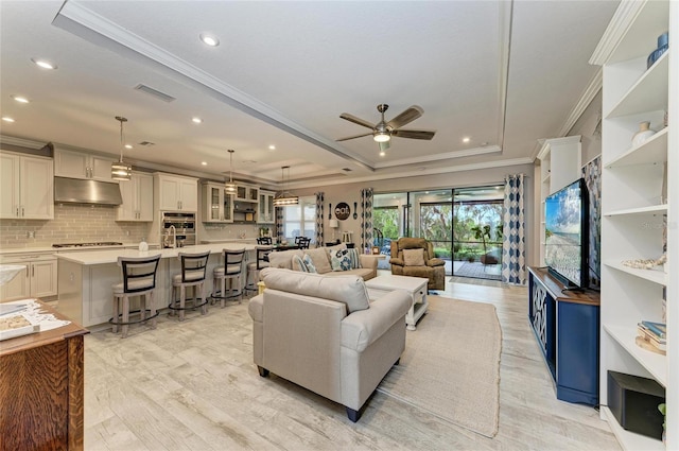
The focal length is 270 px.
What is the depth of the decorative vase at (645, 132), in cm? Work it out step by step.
Opposite edges: (632, 145), (653, 130)
Real size ≈ 15.8 cm
Size in the image = √((653 - 632)² + (145 - 130)²) = 26 px
Distance from the camera = focal length · real size / size in the image = 270 · 15.8 / 26 = 164.1 cm
